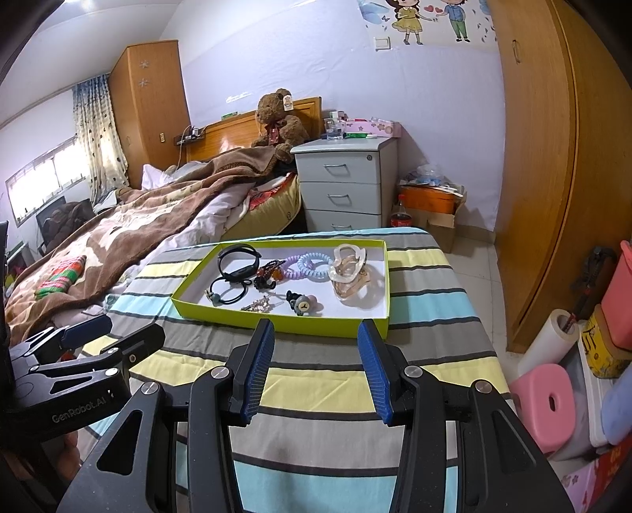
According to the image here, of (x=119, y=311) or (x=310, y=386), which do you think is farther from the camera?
(x=119, y=311)

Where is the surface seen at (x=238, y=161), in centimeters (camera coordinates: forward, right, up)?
(110.2, -38.1, 51.8)

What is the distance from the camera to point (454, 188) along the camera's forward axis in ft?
3.495

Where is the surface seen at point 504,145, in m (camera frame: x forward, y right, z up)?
(0.869, 1.003, 0.635)

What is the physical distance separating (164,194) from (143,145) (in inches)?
36.10

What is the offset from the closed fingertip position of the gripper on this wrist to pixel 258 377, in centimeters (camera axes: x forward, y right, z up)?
(-4.6, -2.2, -0.6)

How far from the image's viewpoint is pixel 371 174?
92.0 centimetres

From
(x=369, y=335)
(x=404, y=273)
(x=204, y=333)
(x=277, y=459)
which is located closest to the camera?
(x=369, y=335)

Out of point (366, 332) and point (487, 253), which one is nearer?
point (366, 332)

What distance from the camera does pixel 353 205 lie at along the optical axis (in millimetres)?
1041

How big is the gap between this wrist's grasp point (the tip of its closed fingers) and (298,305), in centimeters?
14.3

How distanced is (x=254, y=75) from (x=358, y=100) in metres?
0.828

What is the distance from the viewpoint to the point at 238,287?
339mm

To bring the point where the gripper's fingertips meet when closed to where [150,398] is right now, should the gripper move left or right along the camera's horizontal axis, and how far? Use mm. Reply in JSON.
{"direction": "left", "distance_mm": 56}

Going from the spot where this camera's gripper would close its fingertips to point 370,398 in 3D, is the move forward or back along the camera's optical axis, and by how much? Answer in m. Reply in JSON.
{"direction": "forward", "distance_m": 0.058}

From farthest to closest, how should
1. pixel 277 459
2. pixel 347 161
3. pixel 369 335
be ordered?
pixel 347 161 → pixel 277 459 → pixel 369 335

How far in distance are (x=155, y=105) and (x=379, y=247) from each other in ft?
7.811

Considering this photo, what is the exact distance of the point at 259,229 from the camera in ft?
3.223

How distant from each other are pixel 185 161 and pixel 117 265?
5.964 feet

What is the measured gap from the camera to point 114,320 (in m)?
0.306

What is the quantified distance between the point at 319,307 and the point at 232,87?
77.56 inches

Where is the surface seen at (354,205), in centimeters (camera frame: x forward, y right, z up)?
(103.9, 17.7, 26.1)

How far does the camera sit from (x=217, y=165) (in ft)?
3.833

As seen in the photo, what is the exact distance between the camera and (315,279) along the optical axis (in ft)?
1.100

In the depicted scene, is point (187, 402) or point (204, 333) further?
point (204, 333)

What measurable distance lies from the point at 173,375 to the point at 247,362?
0.705 ft

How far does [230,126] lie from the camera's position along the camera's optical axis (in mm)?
1583
